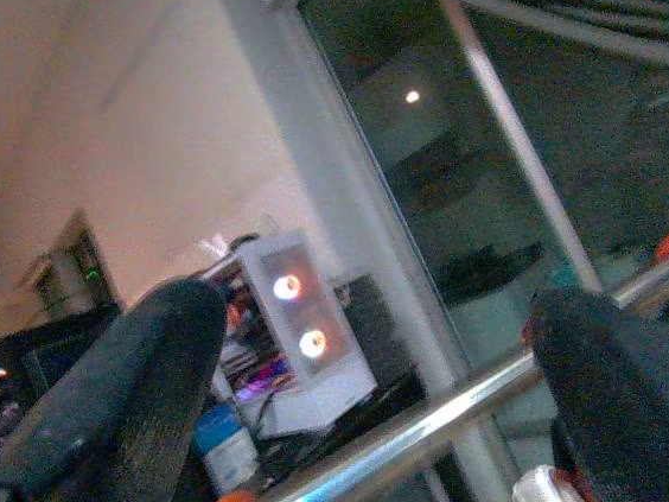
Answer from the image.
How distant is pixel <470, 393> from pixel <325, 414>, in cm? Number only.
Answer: 82.2
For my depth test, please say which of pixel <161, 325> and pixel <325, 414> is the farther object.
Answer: pixel <325, 414>
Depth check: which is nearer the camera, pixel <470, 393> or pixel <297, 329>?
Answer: pixel <470, 393>
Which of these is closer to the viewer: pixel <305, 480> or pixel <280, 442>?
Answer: pixel <305, 480>
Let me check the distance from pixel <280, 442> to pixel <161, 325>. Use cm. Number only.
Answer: 102.4
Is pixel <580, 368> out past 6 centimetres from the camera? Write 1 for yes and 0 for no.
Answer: 1
